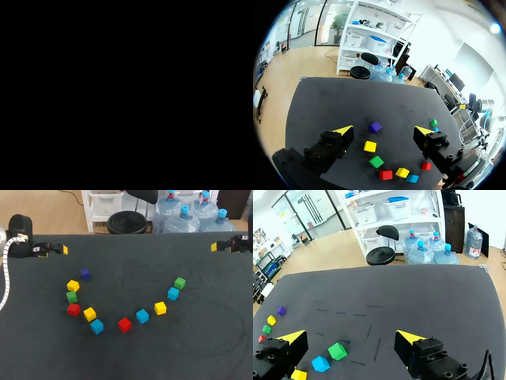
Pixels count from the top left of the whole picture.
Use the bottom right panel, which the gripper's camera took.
The green cube at (336, 352) sits 9.2 in from the camera.
The range from the camera to point (379, 220) is 53.7 in.
Point (383, 287) appears at a camera distance of 15.1 in.
